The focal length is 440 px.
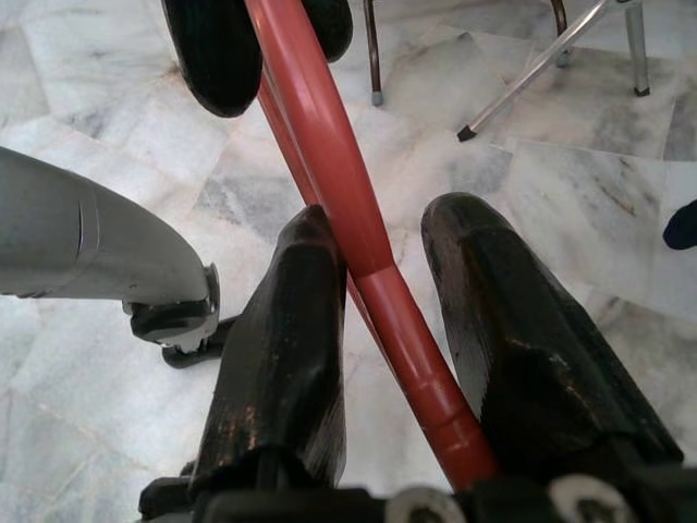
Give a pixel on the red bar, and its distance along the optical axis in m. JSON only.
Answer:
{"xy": [326, 162], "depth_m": 0.077}

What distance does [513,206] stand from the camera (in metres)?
0.891

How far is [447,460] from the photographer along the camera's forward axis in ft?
0.222

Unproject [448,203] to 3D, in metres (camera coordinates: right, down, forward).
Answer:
(0.020, -0.011, 0.086)

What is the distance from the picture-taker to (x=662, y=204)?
88.8cm

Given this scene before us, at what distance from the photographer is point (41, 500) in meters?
0.699

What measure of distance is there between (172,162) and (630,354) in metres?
0.979

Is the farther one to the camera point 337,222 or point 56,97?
point 56,97

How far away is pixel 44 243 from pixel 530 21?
117.0 centimetres

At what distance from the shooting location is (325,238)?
78 mm

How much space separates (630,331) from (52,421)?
1.031 meters

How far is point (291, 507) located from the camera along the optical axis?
0.056m

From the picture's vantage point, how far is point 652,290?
828 mm

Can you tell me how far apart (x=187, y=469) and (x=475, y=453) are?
761 millimetres

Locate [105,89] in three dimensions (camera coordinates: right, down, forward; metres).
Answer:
(-0.573, -0.395, 1.030)

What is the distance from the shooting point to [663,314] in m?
0.810

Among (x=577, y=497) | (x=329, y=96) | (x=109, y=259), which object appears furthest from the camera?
(x=109, y=259)

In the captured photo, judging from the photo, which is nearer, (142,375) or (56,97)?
(142,375)
